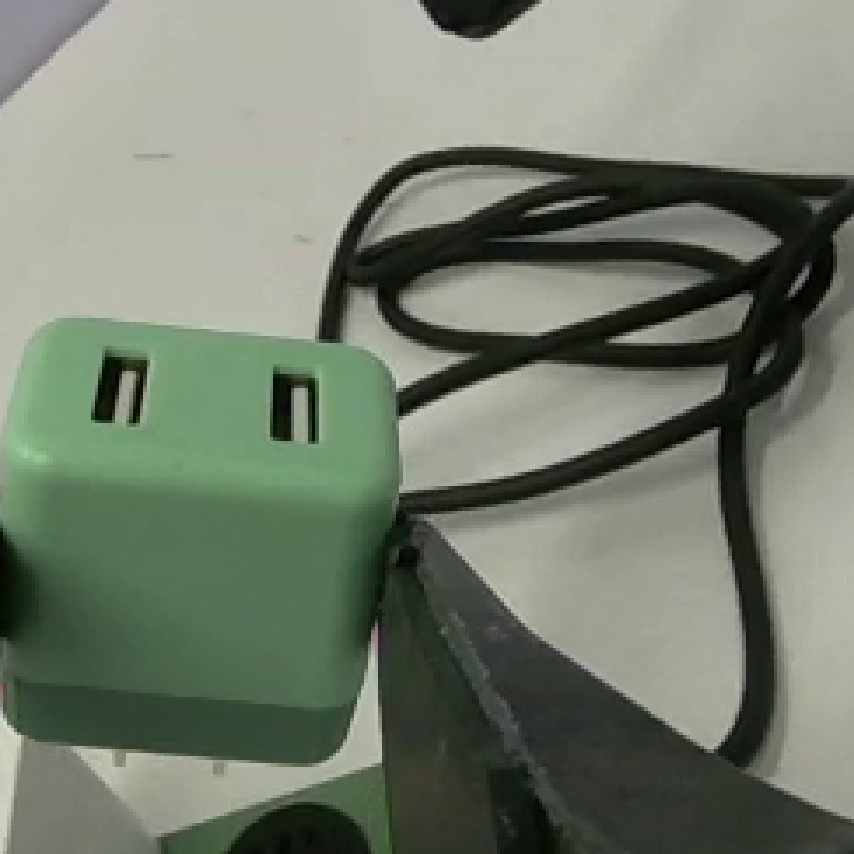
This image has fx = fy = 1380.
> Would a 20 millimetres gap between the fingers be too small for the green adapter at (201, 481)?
yes
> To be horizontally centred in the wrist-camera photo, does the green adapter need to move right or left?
right
